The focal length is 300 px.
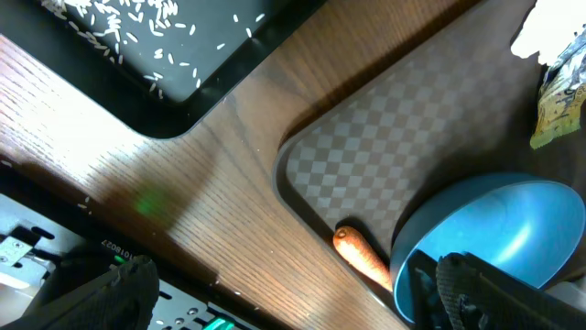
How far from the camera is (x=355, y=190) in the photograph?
279 millimetres

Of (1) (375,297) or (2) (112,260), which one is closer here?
(2) (112,260)

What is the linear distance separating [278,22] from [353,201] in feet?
0.562

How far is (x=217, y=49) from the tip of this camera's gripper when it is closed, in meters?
0.157

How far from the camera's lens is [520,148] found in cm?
28.7

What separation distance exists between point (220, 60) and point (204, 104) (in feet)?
0.102

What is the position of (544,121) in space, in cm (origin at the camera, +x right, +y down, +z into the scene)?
(22.3, -4.0, 26.3)

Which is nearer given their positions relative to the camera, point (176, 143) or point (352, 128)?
point (176, 143)

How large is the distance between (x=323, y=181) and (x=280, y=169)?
4.4 cm

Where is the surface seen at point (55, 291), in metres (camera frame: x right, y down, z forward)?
(-0.179, 0.093, 0.219)

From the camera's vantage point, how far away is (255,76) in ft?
0.696

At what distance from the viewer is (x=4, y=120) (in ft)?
0.643

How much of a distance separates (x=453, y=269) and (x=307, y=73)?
169 mm

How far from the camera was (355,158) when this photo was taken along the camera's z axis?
0.261 metres

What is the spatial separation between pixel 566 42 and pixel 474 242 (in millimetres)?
218

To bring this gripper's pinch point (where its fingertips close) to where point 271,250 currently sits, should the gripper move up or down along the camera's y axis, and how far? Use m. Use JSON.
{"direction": "down", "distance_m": 0.052}

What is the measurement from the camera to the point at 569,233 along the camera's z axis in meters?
0.297

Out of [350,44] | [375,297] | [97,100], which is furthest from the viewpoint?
[375,297]

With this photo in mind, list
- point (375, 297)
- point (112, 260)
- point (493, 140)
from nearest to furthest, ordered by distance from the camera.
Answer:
1. point (112, 260)
2. point (493, 140)
3. point (375, 297)

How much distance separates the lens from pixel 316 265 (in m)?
0.326

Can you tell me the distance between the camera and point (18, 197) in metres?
0.203

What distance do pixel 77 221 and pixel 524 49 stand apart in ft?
1.232

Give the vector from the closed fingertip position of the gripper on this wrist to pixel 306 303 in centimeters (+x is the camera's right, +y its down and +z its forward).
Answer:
(1.5, 13.3, 26.3)

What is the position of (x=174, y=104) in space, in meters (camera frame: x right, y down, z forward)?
(-0.085, -0.043, 0.208)

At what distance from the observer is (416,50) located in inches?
8.56

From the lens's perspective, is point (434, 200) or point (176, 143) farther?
point (434, 200)

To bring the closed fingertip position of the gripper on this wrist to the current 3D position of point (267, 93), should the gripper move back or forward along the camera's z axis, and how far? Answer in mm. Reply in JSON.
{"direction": "forward", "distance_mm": 125}
